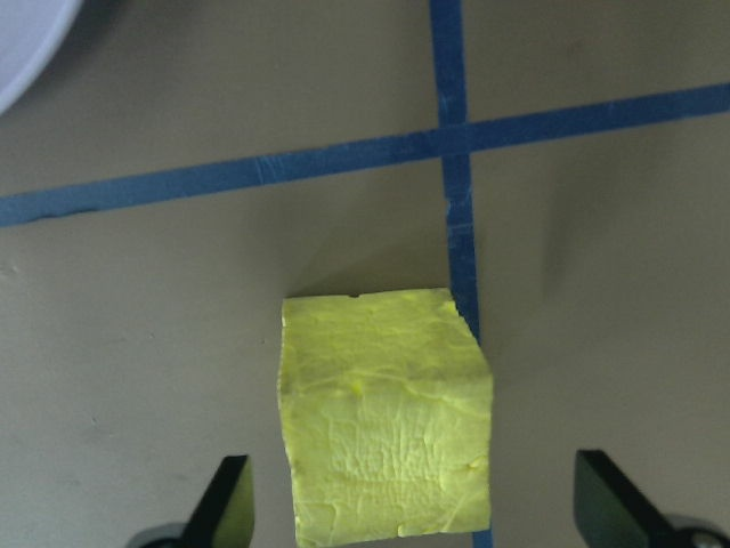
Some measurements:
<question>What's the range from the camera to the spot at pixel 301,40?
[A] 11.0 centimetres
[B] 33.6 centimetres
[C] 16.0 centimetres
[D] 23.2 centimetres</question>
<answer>[C] 16.0 centimetres</answer>
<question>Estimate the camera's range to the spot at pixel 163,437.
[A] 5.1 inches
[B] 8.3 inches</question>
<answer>[B] 8.3 inches</answer>
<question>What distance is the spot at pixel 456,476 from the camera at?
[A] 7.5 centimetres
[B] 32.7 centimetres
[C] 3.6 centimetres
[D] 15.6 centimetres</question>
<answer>[D] 15.6 centimetres</answer>
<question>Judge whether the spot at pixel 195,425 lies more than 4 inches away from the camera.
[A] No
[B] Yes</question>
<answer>[B] Yes</answer>
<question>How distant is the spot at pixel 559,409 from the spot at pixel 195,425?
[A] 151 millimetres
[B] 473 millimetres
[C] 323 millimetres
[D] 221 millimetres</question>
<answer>[A] 151 millimetres</answer>
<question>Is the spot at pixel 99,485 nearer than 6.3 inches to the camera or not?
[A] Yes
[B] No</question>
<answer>[B] No</answer>
